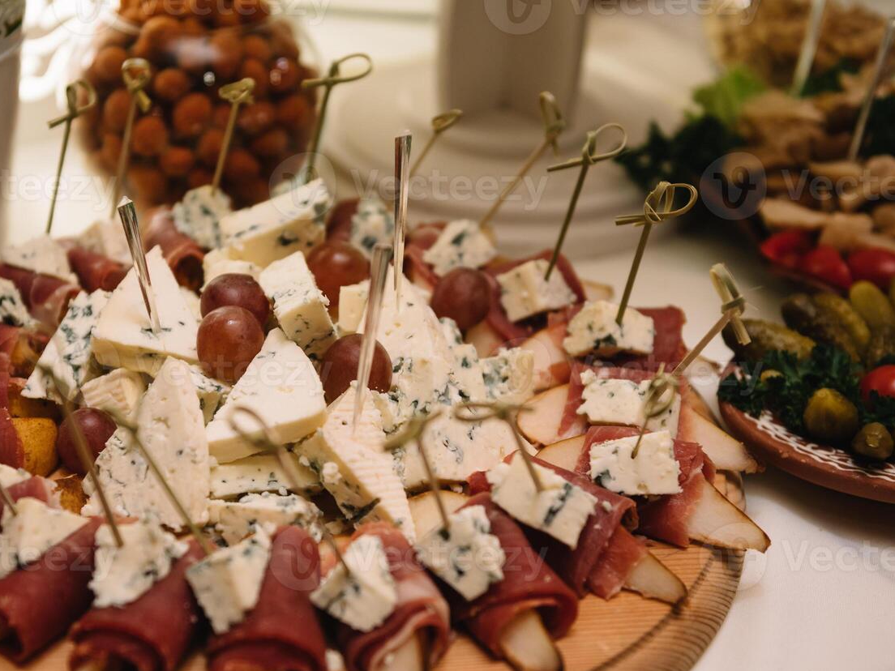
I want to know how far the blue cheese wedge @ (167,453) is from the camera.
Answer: 49.0 centimeters
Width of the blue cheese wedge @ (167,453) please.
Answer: 3.6 centimeters
